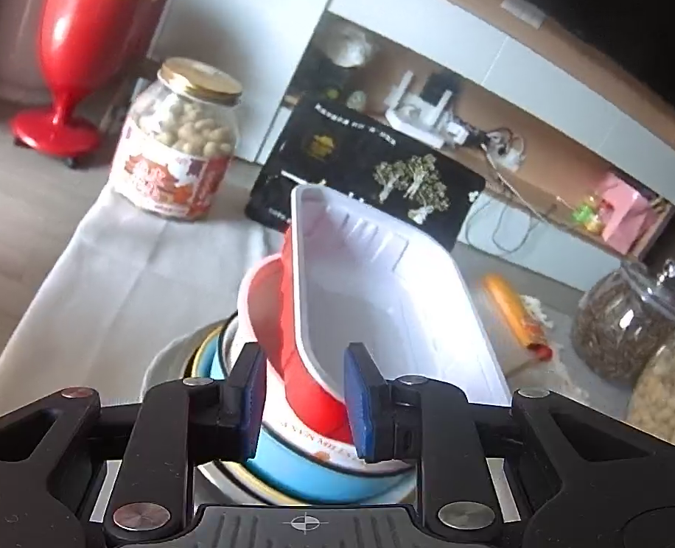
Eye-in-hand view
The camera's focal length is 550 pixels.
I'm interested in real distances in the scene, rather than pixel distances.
What's the as-the-crow-flies distance from point <253, 234> to point <598, 18>? No need to be exact. Say it as you would aloud.

Six feet.

I need to know: is point <375, 55> nearer the camera than point <79, 51> is? Return a boolean.

False

depth of point <217, 33>
No need to be exact. Say it as you would aloud.

Five feet.

depth from camera for point <581, 51>
No need to be exact. Say it as you would aloud.

Six feet.

How much is the distance from point <166, 497> to point <217, 33>? No need to be exact. Say it as you would aloud.

Six feet.

Estimate the distance from the camera to point <598, 18>. No need to be exact. Say it as you would aloud.

Six feet.

how far away is point <253, 234> from the camera in this shot
No need to be exact. Say it as you would aloud.

Two feet.

